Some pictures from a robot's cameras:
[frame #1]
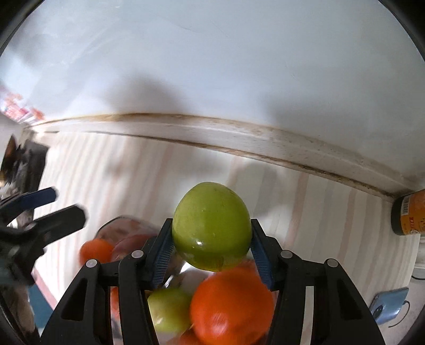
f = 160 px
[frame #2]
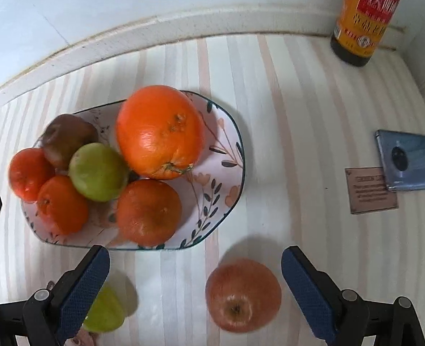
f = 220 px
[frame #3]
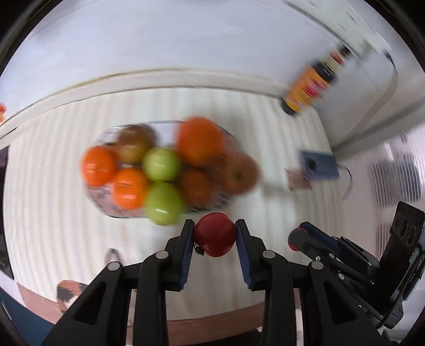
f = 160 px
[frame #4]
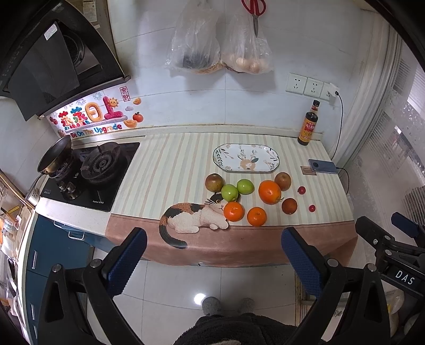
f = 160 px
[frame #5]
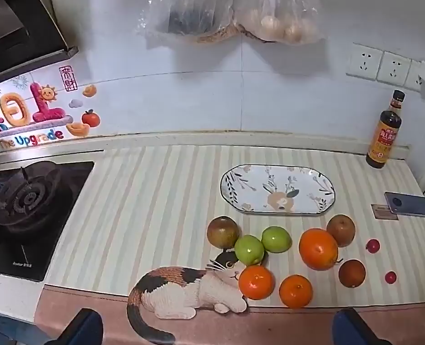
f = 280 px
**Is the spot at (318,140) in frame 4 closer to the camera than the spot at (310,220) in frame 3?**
No

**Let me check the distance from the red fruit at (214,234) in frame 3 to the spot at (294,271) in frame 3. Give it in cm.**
Around 6 cm

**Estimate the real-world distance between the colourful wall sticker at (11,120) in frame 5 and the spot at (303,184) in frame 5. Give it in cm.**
Around 96 cm

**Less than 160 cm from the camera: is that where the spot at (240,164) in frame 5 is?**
Yes

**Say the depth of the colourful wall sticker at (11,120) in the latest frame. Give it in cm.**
Around 78 cm

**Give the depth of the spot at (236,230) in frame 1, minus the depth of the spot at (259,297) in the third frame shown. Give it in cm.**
-17 cm

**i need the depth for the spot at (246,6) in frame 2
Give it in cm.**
Around 23 cm

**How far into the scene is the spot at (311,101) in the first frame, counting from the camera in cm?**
Around 10 cm

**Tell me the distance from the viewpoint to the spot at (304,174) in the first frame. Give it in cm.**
Around 20 cm

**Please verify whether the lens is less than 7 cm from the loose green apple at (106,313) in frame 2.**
No

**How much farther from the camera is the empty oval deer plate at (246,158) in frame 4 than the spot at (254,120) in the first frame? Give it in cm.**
52 cm

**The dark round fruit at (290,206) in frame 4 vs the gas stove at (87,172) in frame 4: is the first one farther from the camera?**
No

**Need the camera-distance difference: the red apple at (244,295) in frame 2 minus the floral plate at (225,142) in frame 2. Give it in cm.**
Around -7 cm

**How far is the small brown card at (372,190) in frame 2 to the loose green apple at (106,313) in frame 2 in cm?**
Around 30 cm

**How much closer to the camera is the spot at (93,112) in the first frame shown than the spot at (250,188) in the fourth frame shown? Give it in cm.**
33 cm

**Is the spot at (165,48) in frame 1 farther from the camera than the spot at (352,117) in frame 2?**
No

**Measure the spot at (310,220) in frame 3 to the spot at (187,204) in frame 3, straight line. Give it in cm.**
Around 29 cm

